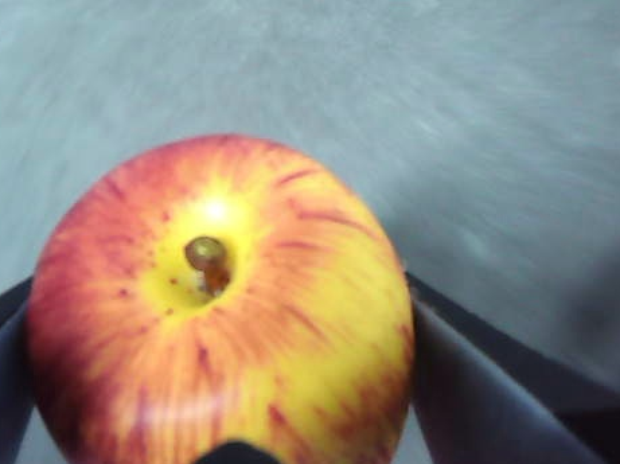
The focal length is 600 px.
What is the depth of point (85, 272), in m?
0.098
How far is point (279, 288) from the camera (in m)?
0.090
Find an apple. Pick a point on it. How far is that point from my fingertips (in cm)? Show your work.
Where the fingertips would meet: pixel (226, 285), depth ≈ 13.4 cm
Apple: pixel (221, 297), depth ≈ 9.1 cm
Forward = object depth - fingertip depth = 9.1 - 13.4 = -4.3 cm
Right of the fingertips ≈ -0.1 cm
Down from the fingertips ≈ -0.7 cm
Total distance = √(forward² + right² + down²) = √((-4.3)² + (-0.1)² + (-0.7)²) = 4.4 cm
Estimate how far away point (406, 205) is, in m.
0.276
